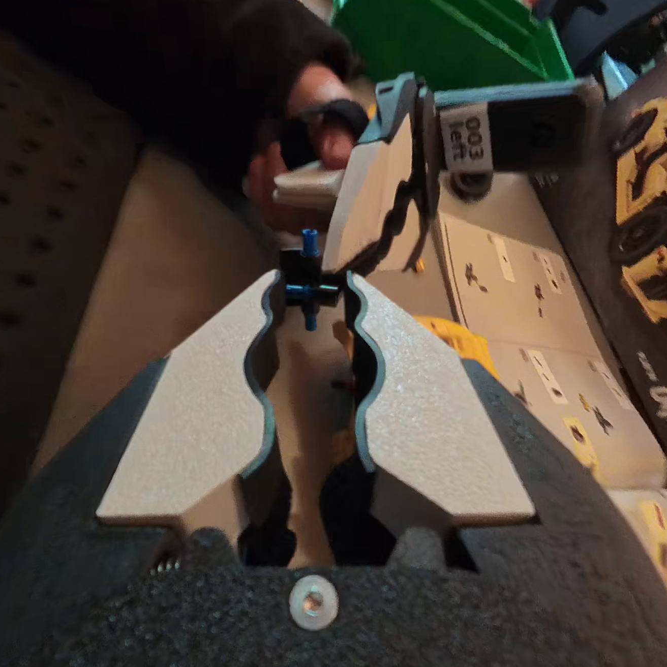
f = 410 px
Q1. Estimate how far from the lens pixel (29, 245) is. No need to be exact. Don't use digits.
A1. twenty centimetres

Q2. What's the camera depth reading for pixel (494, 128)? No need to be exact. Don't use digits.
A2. twenty-three centimetres

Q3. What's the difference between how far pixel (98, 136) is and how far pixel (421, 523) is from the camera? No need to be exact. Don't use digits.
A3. eighteen centimetres

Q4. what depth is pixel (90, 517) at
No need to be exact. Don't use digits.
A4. six centimetres

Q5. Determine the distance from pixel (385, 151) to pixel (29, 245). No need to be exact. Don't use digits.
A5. eighteen centimetres

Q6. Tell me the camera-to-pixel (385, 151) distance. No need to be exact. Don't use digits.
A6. seventeen centimetres

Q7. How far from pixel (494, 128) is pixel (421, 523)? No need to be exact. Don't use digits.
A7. twenty-three centimetres

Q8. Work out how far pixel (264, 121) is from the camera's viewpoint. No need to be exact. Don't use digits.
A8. twenty-six centimetres

